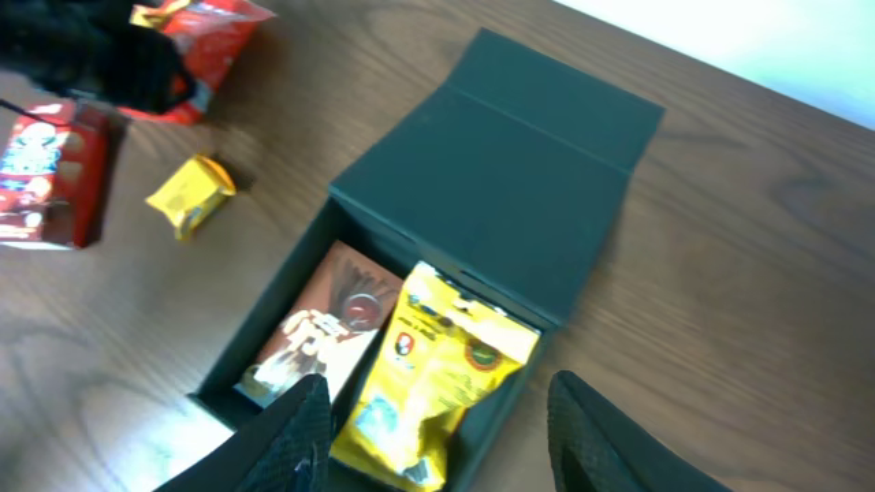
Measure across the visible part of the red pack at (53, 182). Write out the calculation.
True size ≈ 14.1 cm
Edges: (53, 104), (53, 248)
Size in pixels = 248 - 104 = 144 px
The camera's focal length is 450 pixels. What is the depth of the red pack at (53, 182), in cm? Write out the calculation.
Distance = focal length * true size / size in pixels = 450 * 14.1 / 144 = 44.1 cm
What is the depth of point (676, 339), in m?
0.368
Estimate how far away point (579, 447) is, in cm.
7.7
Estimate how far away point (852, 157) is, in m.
0.391
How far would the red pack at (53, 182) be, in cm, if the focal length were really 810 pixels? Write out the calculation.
Distance = focal length * true size / size in pixels = 810 * 14.1 / 144 = 79.3 cm
